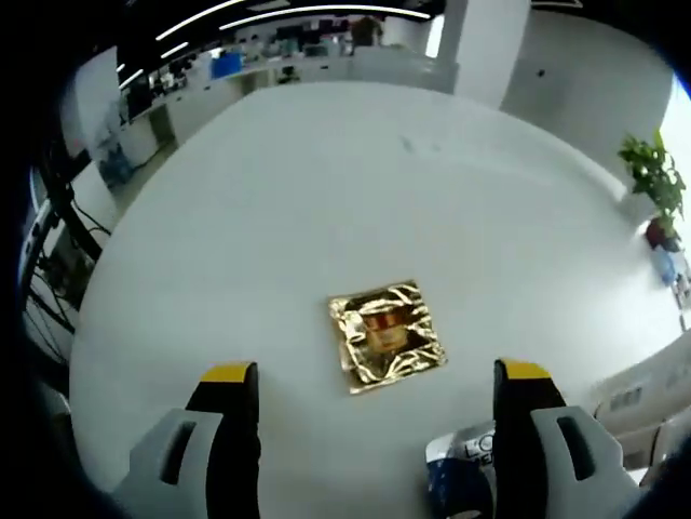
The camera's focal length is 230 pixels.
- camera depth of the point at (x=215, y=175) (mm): 229
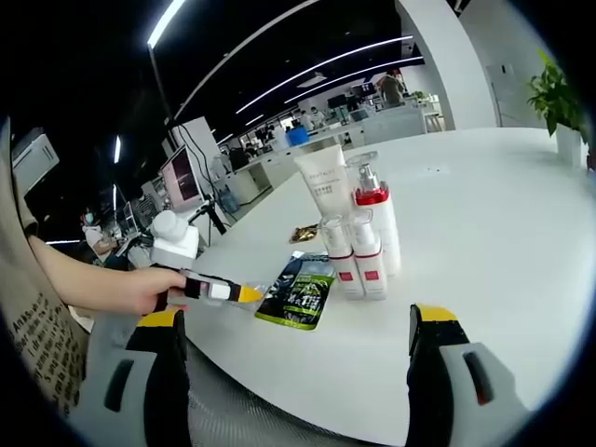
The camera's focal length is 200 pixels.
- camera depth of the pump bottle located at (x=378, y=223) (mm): 208
